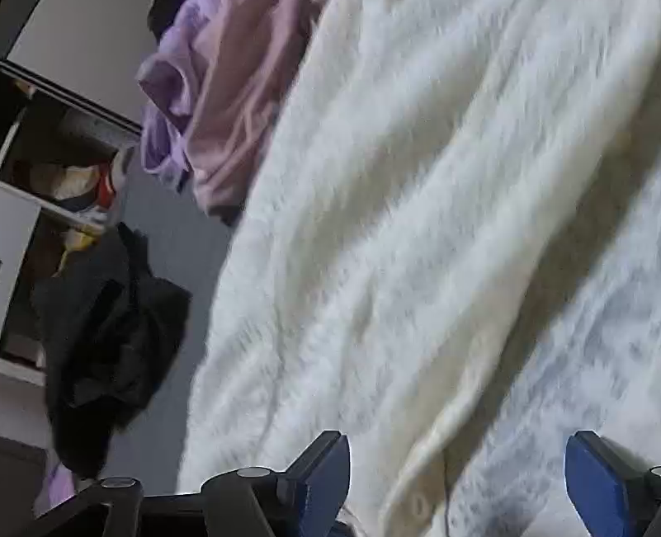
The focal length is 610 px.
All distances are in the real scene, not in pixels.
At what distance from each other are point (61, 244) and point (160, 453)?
5.642 feet

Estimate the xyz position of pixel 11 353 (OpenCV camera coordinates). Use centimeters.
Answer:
(-104.6, 25.7, 179.7)

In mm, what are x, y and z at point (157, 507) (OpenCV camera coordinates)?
(-27, 35, 85)

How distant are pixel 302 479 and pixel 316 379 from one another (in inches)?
5.94

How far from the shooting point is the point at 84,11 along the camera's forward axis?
1.790 meters

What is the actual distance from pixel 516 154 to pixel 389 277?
67 mm

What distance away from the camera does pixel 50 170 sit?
1944 millimetres

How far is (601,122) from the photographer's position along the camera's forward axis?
18.3cm

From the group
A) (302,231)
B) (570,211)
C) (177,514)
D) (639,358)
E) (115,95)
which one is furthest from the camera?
(115,95)

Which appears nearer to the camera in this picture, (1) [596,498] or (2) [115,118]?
(1) [596,498]

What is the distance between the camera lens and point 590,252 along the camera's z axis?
177 millimetres

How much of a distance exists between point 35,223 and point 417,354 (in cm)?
189.2

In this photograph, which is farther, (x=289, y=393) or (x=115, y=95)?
(x=115, y=95)

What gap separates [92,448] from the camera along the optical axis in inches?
19.34

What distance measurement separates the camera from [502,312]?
190 mm

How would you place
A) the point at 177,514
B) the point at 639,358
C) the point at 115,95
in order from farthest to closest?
the point at 115,95 → the point at 639,358 → the point at 177,514

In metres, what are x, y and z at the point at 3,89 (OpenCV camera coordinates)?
(-1.075, -0.565, 1.733)

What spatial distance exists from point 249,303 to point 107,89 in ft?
5.943

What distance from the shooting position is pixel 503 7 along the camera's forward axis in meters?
0.247

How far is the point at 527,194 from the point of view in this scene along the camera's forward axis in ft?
0.639

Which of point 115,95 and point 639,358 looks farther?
point 115,95

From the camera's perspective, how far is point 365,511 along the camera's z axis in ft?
0.672

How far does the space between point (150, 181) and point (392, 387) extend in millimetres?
522
